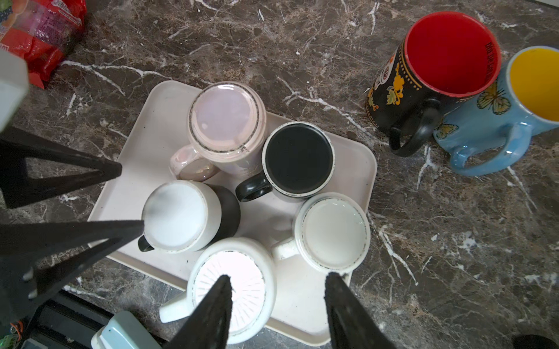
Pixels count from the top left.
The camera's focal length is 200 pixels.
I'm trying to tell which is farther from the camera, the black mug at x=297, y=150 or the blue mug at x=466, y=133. the blue mug
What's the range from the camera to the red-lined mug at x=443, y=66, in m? 0.271 m
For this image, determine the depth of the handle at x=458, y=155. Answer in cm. 27.9 cm
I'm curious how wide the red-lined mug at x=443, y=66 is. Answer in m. 0.085 m
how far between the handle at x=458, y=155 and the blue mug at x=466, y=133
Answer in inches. 1.3 in
